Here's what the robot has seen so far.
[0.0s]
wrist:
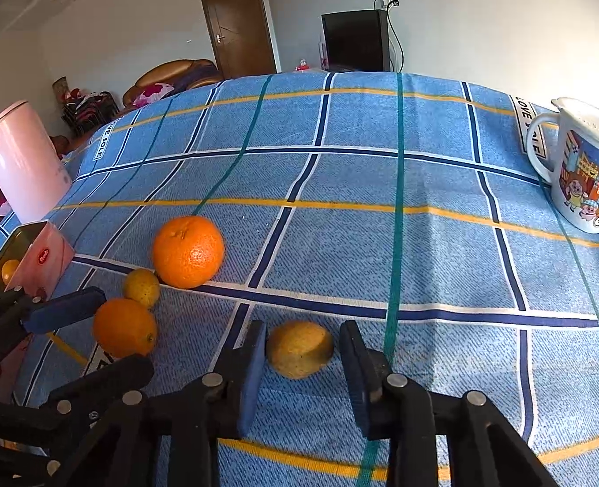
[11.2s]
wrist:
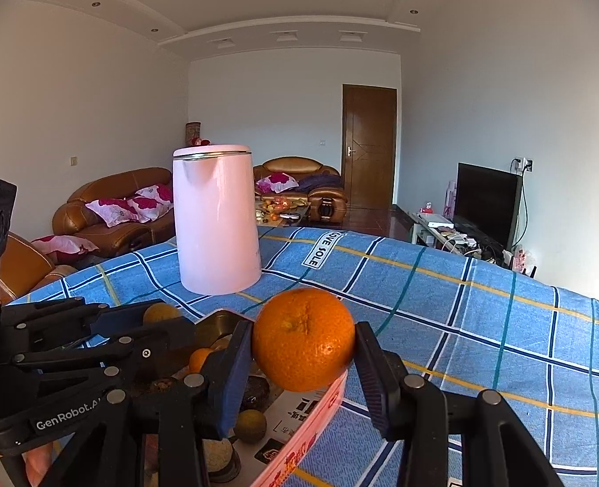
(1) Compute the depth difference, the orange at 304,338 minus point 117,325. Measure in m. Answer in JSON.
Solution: {"value_m": -0.039}
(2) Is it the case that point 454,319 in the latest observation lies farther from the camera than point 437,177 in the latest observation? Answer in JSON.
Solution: {"value": false}
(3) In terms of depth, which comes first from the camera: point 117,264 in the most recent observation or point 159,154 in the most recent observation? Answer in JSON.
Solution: {"value": "point 117,264 in the most recent observation"}
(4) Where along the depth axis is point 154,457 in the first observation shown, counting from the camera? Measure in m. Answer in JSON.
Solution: {"value_m": 0.048}
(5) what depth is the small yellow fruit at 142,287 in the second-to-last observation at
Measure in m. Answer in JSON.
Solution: {"value_m": 0.143}
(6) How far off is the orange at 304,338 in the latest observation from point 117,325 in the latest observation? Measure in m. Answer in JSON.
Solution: {"value_m": 0.125}
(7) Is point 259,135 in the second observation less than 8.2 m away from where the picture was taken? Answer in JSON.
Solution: {"value": true}
